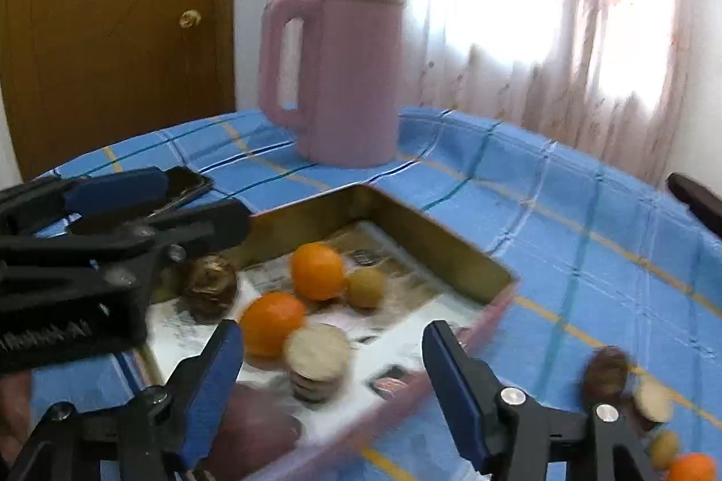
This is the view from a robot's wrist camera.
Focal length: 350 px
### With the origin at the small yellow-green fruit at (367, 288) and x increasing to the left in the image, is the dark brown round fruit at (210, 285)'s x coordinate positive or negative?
positive

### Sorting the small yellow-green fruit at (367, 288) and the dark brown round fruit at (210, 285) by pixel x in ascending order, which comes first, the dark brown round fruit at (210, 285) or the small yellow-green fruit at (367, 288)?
the dark brown round fruit

